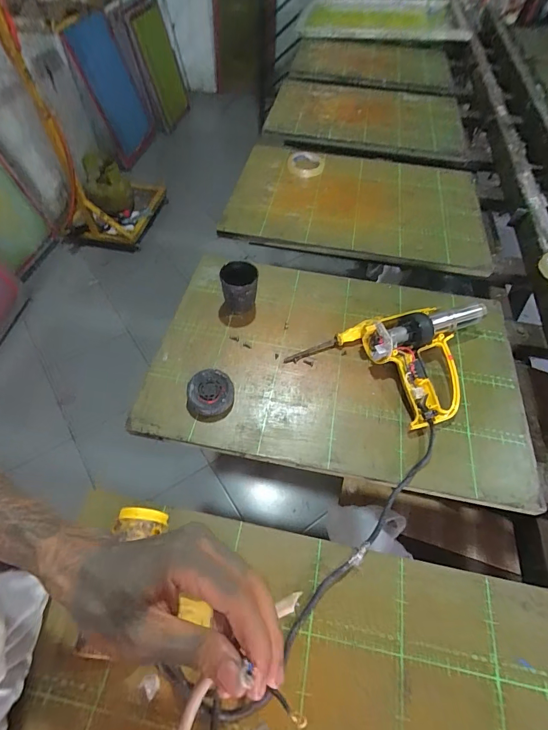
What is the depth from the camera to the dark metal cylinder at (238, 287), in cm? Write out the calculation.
Edge pixels: (238, 260), (238, 314)
True size across the view ≈ 9.6 cm
Apparent size = 314 − 260 = 54 px
Focal length ≈ 370 px
Distance = focal length × true size ÷ apparent size = 370 × 9.6 ÷ 54 = 65.8 cm
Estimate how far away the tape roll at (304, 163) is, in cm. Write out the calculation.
Edge pixels: (287, 165), (324, 165)
True size across the view ≈ 9.7 cm
Apparent size = 324 − 287 = 37 px
Distance = focal length × true size ÷ apparent size = 370 × 9.7 ÷ 37 = 97.0 cm
